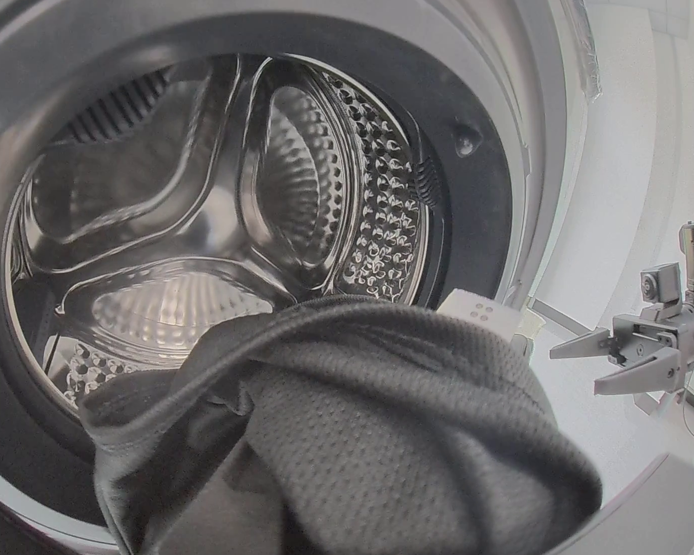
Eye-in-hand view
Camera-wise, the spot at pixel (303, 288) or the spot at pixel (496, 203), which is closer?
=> the spot at pixel (496, 203)
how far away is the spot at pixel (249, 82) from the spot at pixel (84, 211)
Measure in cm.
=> ~25 cm
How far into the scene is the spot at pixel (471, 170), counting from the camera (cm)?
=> ~13 cm
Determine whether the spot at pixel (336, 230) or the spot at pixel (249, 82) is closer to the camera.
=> the spot at pixel (249, 82)
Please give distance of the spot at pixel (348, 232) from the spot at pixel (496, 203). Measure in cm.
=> ~33 cm
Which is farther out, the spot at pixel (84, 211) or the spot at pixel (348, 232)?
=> the spot at pixel (348, 232)
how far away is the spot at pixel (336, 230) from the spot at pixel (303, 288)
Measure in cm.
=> ~12 cm
